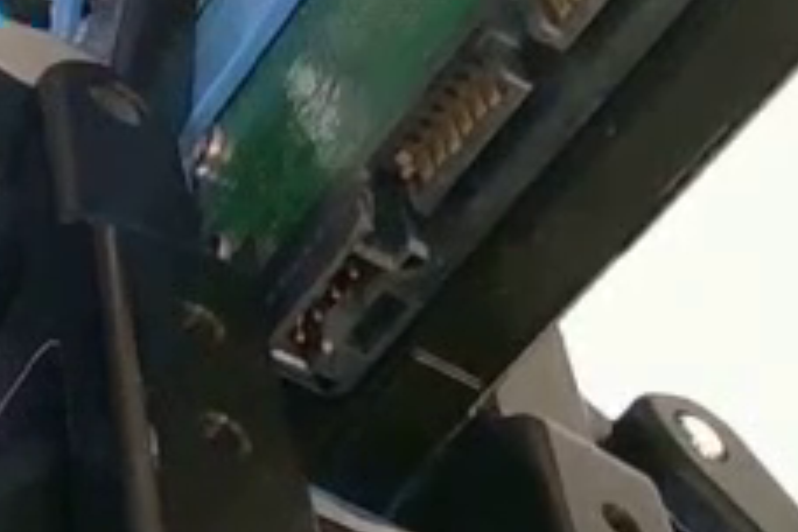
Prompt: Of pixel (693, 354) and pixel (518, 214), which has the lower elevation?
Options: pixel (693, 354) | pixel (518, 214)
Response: pixel (693, 354)

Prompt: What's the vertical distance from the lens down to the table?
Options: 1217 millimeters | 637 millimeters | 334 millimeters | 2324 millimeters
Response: 334 millimeters

